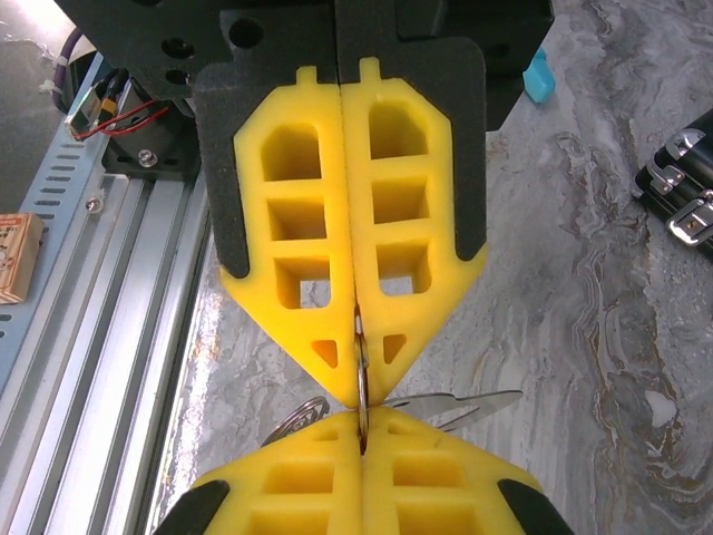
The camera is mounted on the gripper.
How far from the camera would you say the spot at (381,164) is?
I'd estimate 78 mm.

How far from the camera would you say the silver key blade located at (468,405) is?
I'd estimate 259 mm.

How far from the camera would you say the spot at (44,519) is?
I'd estimate 223 mm.

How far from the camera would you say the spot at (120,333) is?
I'd estimate 270 mm.

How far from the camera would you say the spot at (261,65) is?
I'd estimate 77 mm.

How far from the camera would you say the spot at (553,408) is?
I'd estimate 260 mm.

